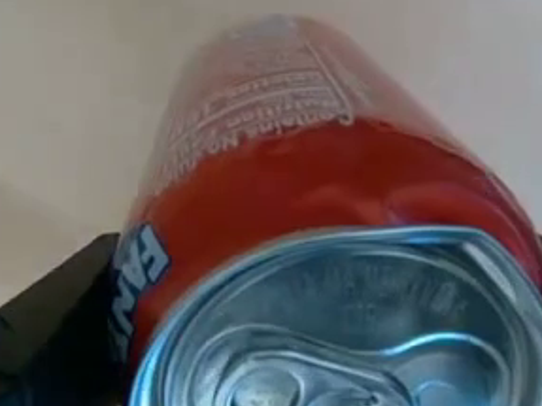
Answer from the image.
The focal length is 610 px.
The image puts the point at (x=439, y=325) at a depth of 3 in.
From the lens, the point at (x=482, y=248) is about 3 in away.
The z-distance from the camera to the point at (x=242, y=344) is 3 in.
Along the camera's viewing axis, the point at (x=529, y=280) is 3 in out.
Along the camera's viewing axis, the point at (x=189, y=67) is 8 in out.
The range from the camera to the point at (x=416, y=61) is 8 in.
